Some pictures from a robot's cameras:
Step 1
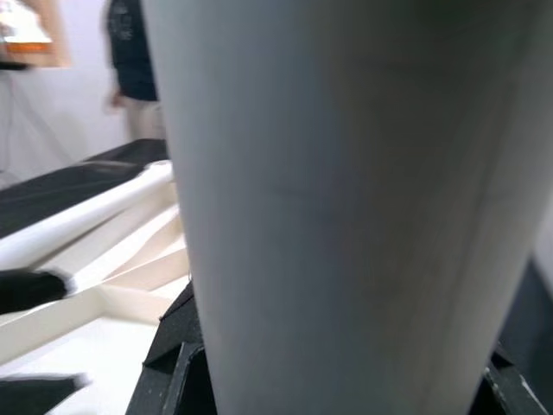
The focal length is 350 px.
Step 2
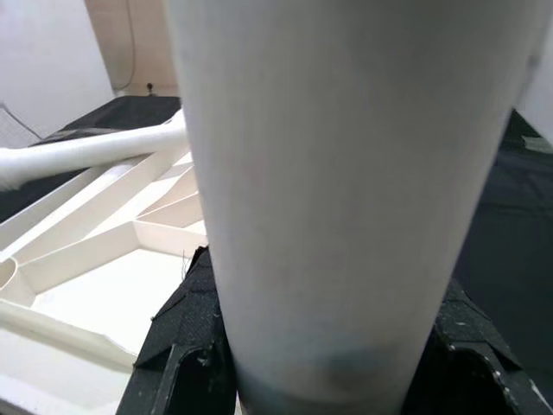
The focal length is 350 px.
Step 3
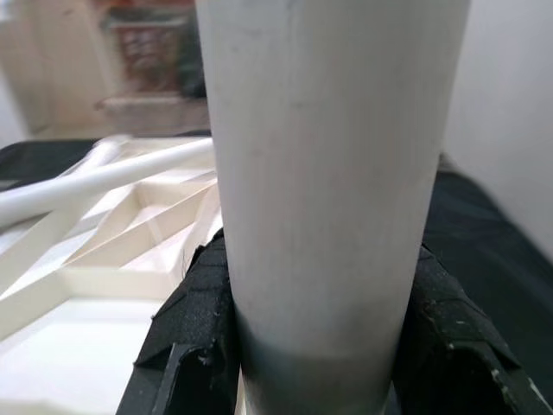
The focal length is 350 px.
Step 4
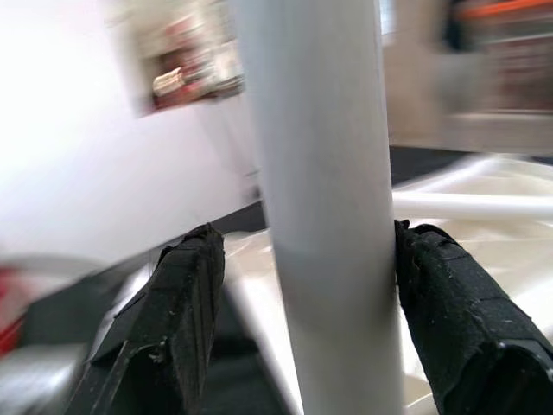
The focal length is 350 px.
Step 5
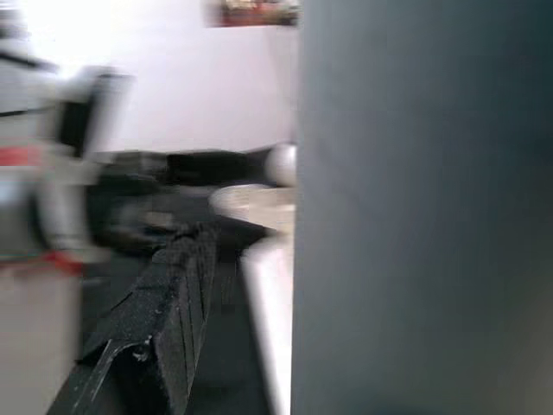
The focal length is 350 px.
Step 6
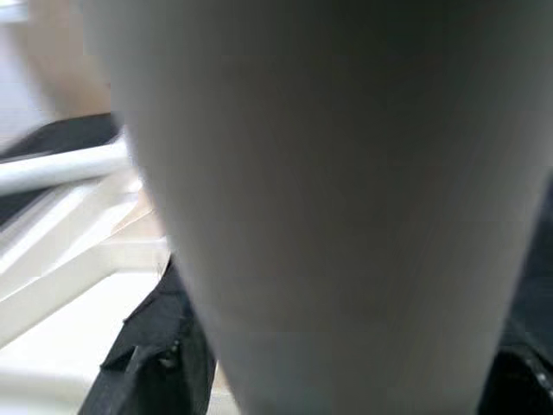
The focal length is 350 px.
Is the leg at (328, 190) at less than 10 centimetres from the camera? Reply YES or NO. YES.
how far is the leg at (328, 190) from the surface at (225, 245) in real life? Approximately 1.9 centimetres.
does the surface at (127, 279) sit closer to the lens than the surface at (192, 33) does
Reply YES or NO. NO.
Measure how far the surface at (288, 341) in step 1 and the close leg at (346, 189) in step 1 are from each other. Approximately 2.7 centimetres.
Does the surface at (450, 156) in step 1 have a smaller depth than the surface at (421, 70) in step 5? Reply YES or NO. YES.
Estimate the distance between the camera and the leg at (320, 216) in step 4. Approximately 8.0 centimetres.
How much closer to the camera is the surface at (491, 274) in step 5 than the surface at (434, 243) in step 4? 2.0 centimetres.
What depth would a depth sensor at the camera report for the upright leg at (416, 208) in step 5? Approximately 6.5 centimetres.
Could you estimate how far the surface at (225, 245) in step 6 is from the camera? Approximately 5.5 centimetres.
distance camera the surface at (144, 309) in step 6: Approximately 6.7 centimetres.
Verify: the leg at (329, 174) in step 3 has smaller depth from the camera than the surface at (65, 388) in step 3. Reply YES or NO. YES.
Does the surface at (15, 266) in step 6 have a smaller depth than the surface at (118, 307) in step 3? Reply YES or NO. NO.
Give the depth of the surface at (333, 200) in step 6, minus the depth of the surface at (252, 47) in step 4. -3.1 centimetres.
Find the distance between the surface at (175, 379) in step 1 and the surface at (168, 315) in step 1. Approximately 1.7 centimetres.
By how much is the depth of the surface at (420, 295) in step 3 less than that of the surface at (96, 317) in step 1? 24.1 centimetres.
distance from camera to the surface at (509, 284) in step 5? Approximately 7.9 centimetres.
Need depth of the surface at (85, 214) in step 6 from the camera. Approximately 37.8 centimetres.
